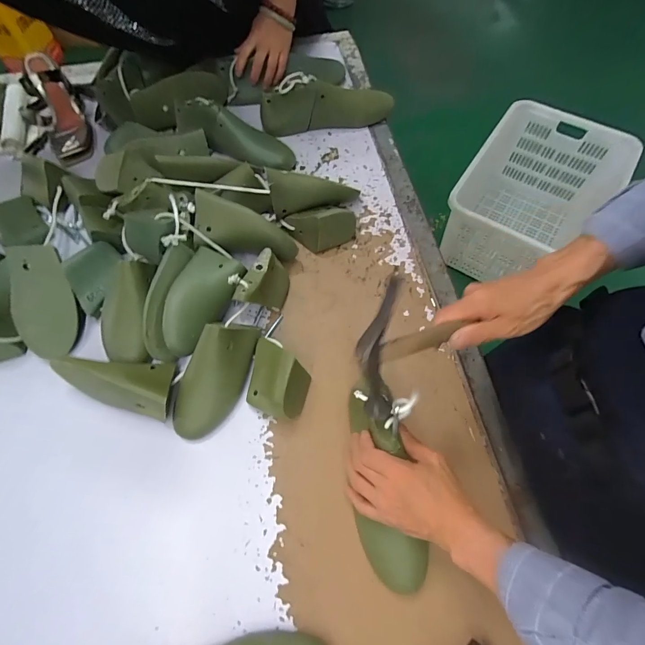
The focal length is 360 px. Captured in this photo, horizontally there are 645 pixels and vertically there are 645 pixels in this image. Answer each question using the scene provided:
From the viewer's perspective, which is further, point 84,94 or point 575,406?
point 84,94

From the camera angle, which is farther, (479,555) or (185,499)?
(185,499)

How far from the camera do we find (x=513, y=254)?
1.181m

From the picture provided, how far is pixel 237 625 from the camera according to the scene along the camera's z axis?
0.398 metres

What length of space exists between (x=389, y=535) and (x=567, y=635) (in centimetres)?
17.6

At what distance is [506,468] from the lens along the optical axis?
1.491 ft

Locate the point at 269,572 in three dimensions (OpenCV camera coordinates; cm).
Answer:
(-6.2, 29.4, 41.9)

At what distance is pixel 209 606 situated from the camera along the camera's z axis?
40.7 cm

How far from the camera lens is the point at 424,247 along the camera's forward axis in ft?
1.982

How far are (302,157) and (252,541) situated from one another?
649mm

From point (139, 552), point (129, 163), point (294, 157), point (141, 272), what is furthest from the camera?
point (294, 157)

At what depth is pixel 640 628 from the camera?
231 millimetres

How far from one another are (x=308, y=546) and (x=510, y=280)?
15.05 inches

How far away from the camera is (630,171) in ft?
4.367

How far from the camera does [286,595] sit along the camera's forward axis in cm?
41.1

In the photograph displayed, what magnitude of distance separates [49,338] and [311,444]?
0.414m

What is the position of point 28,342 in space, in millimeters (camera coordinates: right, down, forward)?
(-426, 28, 517)

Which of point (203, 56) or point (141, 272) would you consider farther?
point (203, 56)

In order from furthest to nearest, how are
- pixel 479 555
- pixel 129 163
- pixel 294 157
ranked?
pixel 294 157 > pixel 129 163 > pixel 479 555

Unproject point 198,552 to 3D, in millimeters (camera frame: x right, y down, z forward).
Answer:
(-149, 276, 428)

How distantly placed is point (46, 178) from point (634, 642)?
88.5cm

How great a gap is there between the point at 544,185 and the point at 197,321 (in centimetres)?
163.3

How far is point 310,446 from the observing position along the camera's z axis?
0.485m
